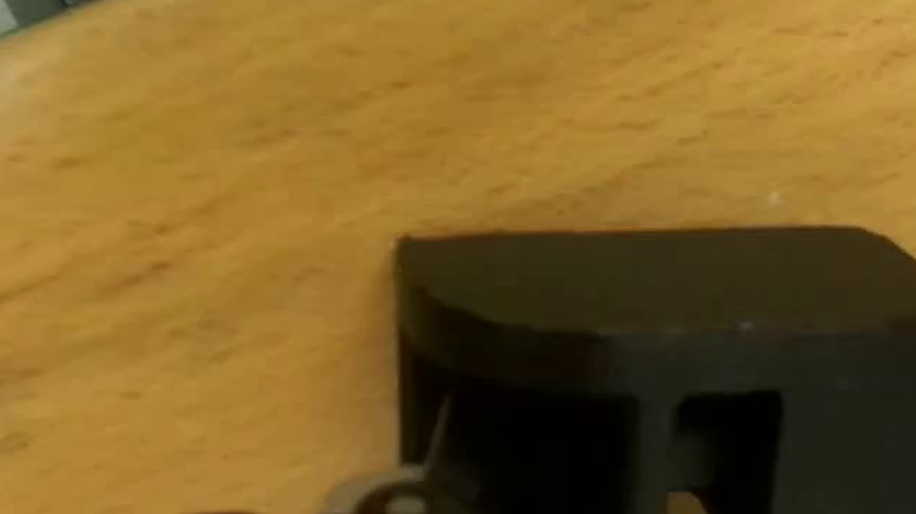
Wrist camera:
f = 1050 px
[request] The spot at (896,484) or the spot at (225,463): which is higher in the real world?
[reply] the spot at (896,484)
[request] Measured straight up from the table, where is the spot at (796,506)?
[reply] about 4.0 cm
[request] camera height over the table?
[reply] about 16.2 cm
